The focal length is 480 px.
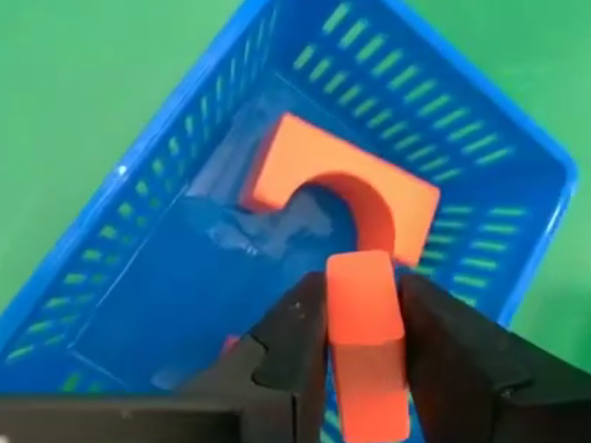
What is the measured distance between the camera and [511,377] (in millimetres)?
59

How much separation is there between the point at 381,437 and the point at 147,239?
0.342ft

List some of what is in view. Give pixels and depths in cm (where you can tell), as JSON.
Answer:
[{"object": "arch", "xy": [343, 180], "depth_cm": 15.9}, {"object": "blue tray", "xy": [79, 306]}]

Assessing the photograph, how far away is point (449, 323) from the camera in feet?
0.25

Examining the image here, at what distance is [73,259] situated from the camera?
107 millimetres

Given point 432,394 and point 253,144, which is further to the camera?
point 253,144

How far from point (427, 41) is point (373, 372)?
93mm

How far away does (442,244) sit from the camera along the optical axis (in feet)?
0.56

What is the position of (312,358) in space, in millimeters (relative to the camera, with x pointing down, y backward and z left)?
(20, -68, -2)

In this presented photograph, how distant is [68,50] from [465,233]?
0.484 ft

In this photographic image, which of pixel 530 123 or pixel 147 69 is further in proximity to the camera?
pixel 147 69

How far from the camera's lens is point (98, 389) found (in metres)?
0.15

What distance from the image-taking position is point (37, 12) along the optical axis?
155mm

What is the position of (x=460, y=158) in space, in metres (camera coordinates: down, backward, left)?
(-0.022, -0.165, -0.058)

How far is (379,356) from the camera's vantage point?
0.279ft

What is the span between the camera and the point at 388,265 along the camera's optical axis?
95 mm

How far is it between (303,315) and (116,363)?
0.342 feet

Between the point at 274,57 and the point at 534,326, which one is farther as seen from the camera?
the point at 534,326
